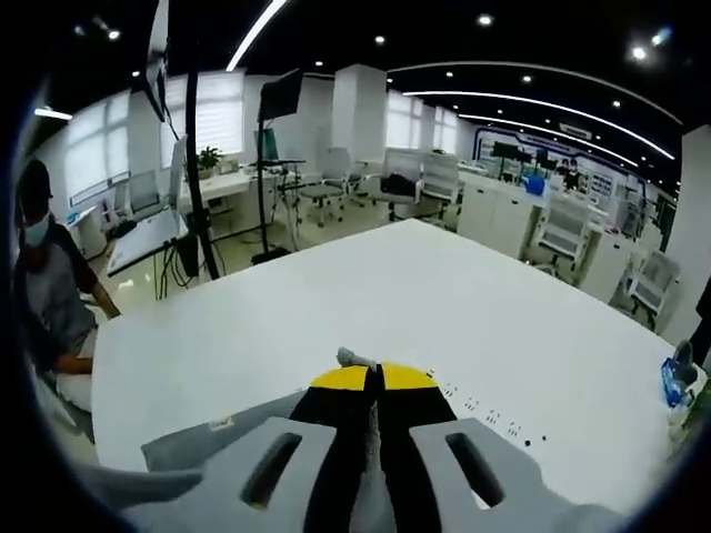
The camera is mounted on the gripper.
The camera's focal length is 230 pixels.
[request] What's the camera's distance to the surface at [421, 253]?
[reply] Maybe 706mm.
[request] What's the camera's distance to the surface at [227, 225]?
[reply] Maybe 2817mm.
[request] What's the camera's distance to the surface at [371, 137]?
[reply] Maybe 4022mm.
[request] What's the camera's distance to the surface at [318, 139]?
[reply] Maybe 4320mm.
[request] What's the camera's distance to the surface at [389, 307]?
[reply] Maybe 483mm.
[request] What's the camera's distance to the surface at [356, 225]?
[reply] Maybe 3172mm.
